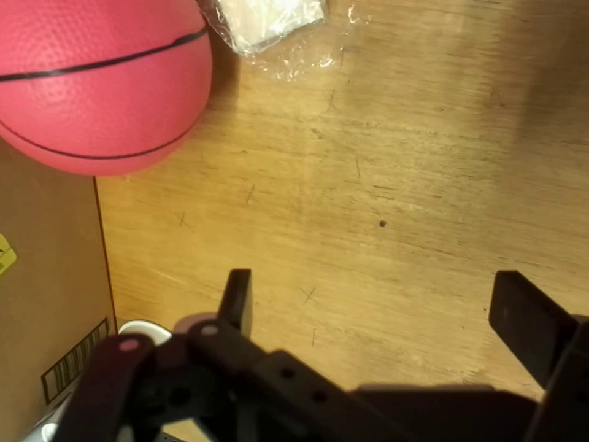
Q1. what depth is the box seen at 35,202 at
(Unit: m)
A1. 0.303 metres.

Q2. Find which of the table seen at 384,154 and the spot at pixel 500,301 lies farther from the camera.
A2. The table seen at 384,154.

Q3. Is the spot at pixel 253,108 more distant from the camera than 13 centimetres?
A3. Yes.

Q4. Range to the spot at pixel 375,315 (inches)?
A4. 12.4 inches.

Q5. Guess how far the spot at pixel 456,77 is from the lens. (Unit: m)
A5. 0.229 metres.

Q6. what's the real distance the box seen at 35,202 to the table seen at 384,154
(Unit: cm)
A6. 23.3 centimetres.

